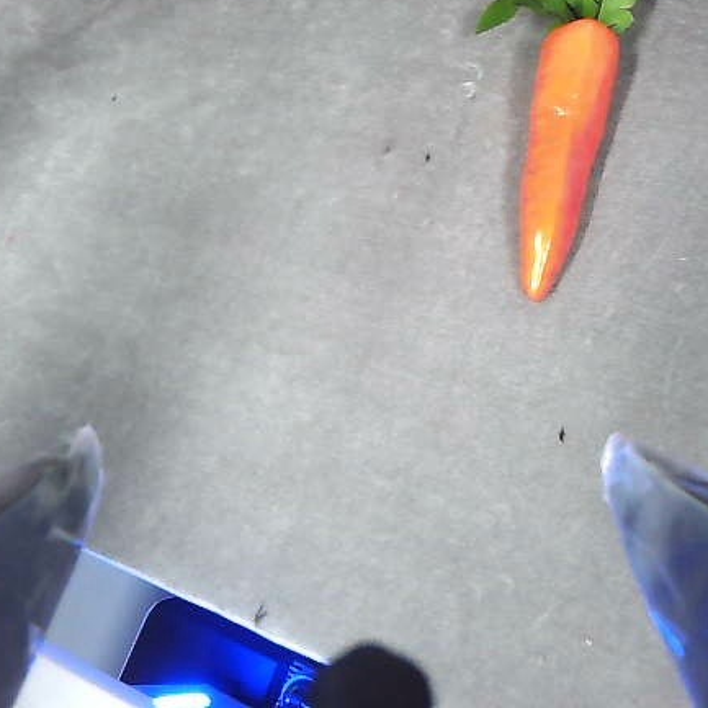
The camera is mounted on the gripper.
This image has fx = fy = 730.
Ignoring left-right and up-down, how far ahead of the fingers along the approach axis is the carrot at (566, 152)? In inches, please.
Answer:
9 in.
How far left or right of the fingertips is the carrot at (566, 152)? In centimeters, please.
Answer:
10 cm to the right.
